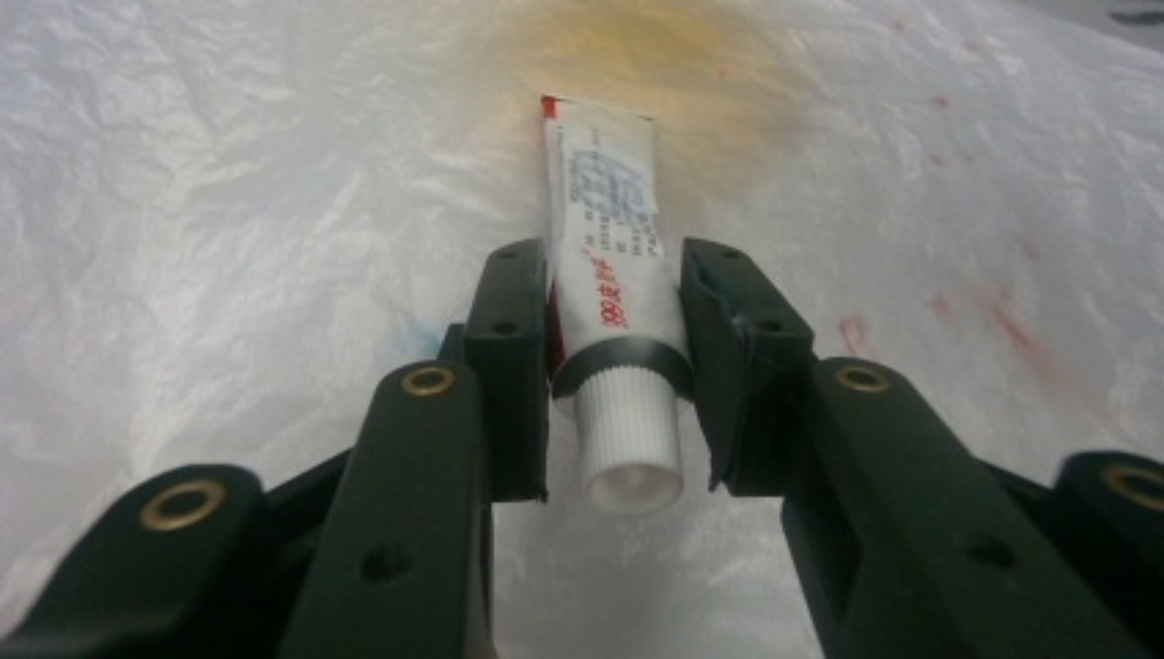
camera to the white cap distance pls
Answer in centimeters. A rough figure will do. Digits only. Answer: 9
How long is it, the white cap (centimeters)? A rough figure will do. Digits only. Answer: 2
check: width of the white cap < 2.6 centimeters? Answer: Yes.
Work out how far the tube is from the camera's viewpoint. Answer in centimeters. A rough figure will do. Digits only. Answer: 9
